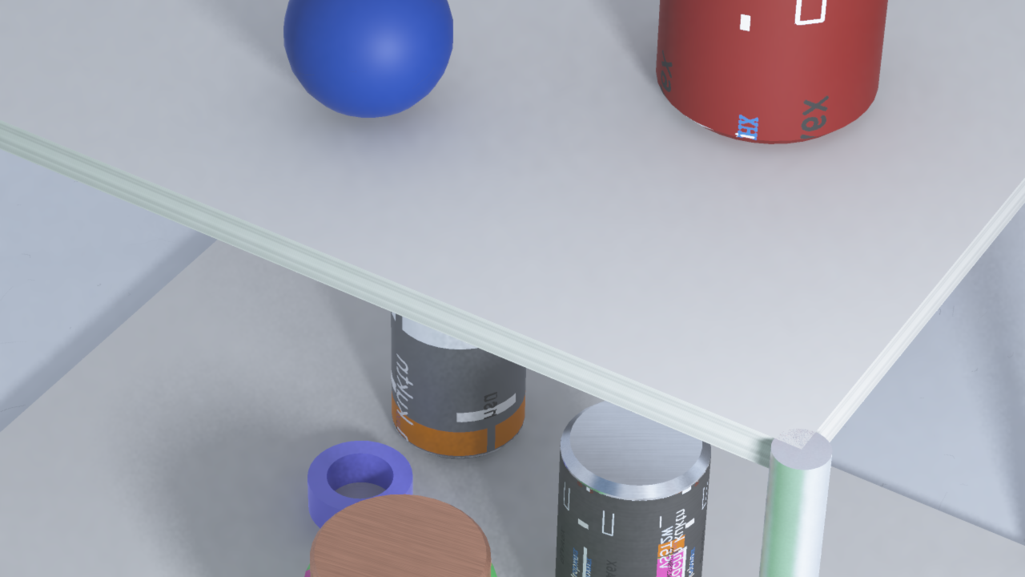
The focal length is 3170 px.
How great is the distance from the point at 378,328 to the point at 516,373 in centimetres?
12.1

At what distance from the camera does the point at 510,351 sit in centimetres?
116.1

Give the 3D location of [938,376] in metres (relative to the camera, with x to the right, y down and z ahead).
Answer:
(0.219, 0.045, 1.630)

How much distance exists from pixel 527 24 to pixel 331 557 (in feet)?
0.794

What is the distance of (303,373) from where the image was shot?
1.599 meters

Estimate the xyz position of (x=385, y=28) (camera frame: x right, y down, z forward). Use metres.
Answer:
(-0.048, -0.099, 1.208)

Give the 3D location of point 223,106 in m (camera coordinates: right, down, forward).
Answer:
(-0.115, -0.072, 1.257)

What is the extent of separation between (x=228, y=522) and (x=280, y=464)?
0.154ft

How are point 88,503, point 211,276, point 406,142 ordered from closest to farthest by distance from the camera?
point 406,142 → point 88,503 → point 211,276

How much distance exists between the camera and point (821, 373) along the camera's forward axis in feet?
3.734

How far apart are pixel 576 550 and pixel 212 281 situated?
341 mm

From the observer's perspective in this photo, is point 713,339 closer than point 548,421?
Yes

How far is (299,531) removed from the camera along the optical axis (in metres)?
1.510

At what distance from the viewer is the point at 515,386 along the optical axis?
1.537 meters

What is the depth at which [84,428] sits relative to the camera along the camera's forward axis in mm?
1564

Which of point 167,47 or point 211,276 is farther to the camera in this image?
point 211,276

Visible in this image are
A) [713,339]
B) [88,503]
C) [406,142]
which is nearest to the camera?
[713,339]

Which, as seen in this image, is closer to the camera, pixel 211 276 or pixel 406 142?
pixel 406 142

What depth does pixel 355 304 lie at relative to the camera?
5.390ft

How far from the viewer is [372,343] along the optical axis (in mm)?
1619

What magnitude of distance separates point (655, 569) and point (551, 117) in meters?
0.237

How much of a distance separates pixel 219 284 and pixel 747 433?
23.14 inches

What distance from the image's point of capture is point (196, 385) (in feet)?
5.219
